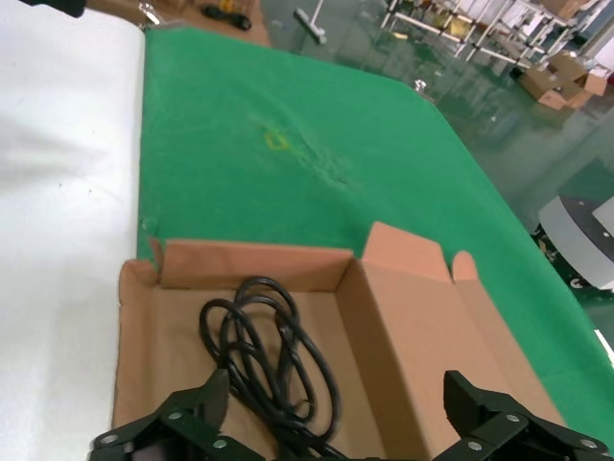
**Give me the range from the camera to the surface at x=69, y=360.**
about 27.0 centimeters

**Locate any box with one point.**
x=249, y=267

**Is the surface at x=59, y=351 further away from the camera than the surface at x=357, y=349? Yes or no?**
no

